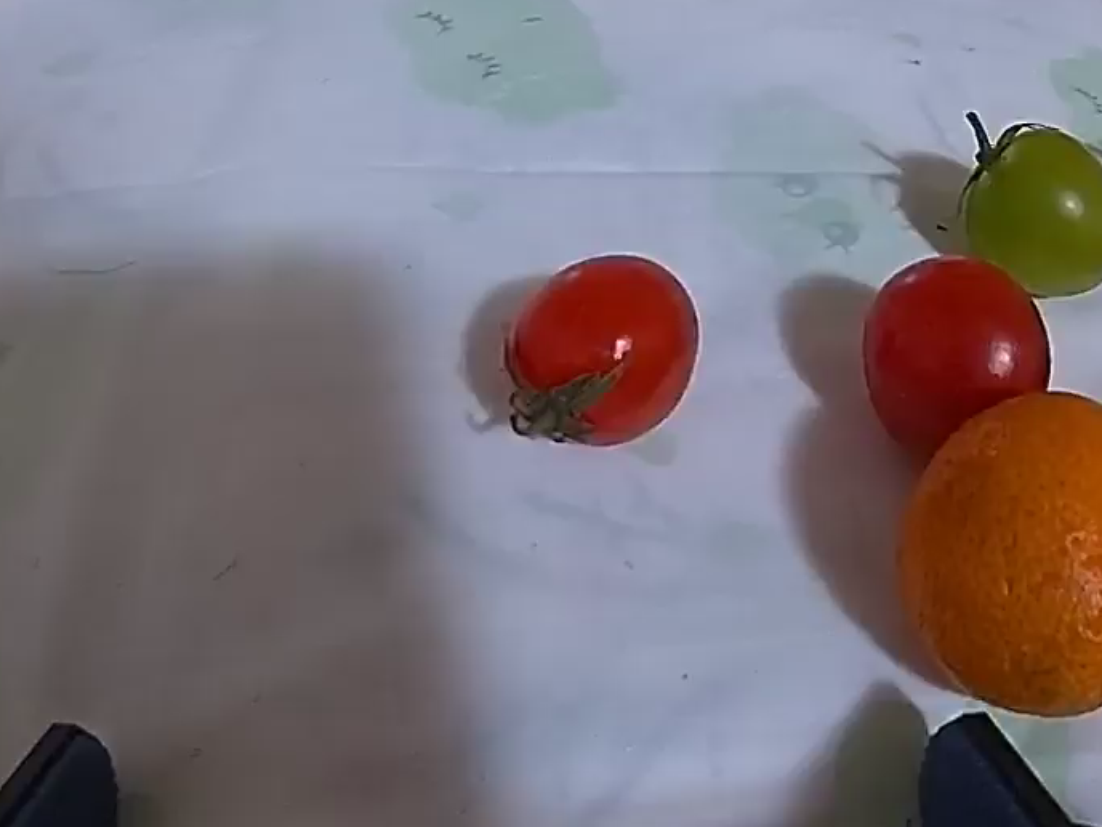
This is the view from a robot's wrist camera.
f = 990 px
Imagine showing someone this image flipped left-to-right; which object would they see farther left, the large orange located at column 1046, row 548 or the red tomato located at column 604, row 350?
The large orange
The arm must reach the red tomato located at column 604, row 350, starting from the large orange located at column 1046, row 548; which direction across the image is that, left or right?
Left
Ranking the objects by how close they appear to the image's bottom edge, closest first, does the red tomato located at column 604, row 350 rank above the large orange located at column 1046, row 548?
No
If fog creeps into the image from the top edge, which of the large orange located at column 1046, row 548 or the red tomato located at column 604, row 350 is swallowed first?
The red tomato
